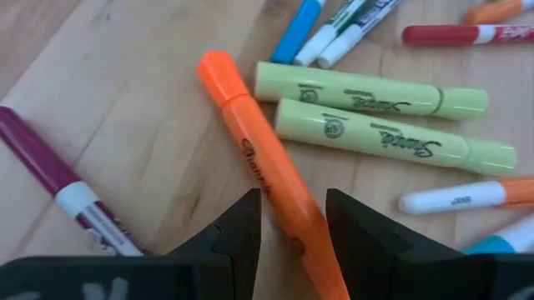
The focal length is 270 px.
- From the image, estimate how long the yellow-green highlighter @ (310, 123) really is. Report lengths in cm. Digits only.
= 11.6
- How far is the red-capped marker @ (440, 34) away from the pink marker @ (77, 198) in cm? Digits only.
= 20.1
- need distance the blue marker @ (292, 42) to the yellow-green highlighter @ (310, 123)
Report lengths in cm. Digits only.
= 5.0
